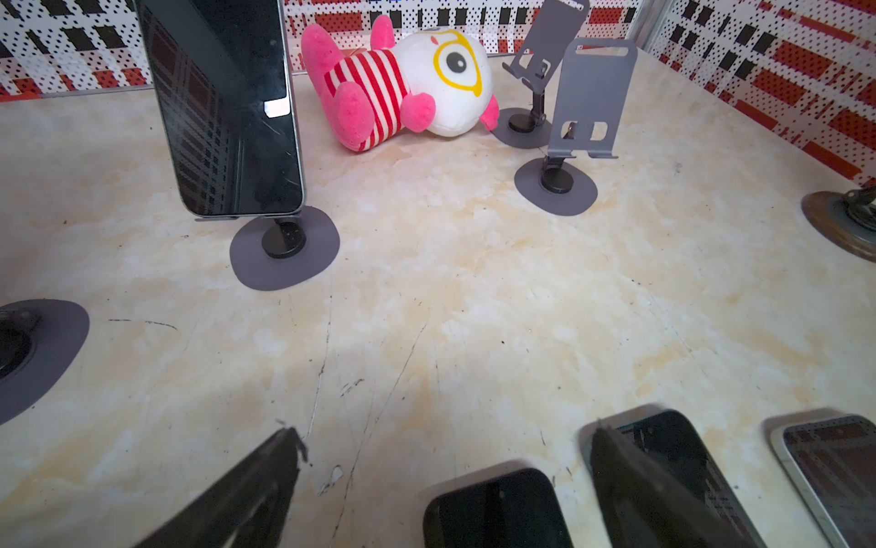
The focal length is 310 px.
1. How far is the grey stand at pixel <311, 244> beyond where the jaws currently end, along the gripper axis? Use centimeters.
18.0
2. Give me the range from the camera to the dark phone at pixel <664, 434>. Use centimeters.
18.4
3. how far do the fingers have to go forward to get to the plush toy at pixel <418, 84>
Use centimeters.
29.0
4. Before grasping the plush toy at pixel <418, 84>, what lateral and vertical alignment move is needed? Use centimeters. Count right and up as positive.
(-2.2, 10.5)
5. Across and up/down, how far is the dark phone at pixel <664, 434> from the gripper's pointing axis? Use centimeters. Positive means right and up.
(13.3, -7.7)
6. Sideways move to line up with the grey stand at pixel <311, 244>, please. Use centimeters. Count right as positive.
-10.8
